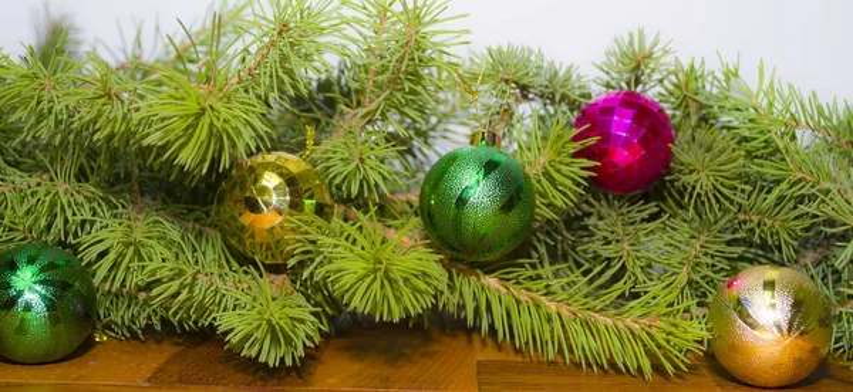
More than 3 cm wide: is that true of the green ornament with star pattern near (x=478, y=200)? Yes
How wide should I open the fingers to get around the gold christmas ball near (x=769, y=325), in centimetres? Reply in plain English. About 6.2 cm, judging by the image.
please estimate depth for the magenta shiny ornament near (x=626, y=141)
Measure in centimetres. Reply in plain English. Looks like 77.4 cm.
What's the depth to the gold christmas ball near (x=769, y=325), in centimetres? Reply in plain English. About 71.0 cm from the camera.
